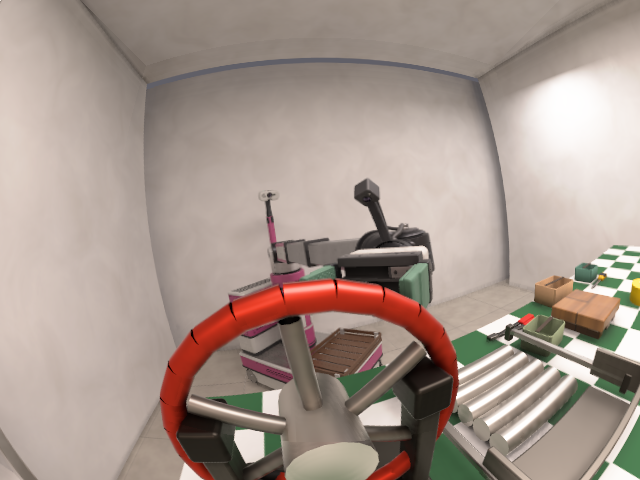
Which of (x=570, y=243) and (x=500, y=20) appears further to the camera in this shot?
(x=570, y=243)

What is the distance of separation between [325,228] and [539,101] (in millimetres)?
2592

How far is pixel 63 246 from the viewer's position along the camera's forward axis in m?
0.796

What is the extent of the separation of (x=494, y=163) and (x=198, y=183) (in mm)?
3386

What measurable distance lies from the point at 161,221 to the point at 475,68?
3.711 metres

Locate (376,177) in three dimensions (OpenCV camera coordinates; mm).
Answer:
(539, -596, 2369)

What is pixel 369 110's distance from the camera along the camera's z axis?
232.5 cm

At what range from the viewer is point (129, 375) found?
1.113 m

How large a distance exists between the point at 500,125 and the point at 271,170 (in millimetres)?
2628

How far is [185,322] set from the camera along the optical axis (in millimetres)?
2106

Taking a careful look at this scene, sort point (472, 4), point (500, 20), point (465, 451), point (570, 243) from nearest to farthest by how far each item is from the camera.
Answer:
1. point (465, 451)
2. point (472, 4)
3. point (500, 20)
4. point (570, 243)

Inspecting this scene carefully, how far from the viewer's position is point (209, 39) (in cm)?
144.1

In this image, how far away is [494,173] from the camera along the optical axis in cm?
266.5

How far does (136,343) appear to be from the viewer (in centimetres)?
131.0

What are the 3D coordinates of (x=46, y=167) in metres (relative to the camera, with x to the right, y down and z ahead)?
(-1.263, -0.335, 0.668)

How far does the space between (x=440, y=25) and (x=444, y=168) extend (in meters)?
1.504

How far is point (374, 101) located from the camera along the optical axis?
2331 mm

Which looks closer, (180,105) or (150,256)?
(150,256)

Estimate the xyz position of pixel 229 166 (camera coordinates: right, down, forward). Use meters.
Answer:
(-0.800, -0.649, 2.119)

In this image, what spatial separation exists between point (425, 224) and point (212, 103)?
2.420 metres

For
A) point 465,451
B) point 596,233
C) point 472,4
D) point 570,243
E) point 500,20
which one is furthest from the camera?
point 570,243

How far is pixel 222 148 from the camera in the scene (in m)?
2.097

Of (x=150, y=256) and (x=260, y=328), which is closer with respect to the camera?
(x=260, y=328)
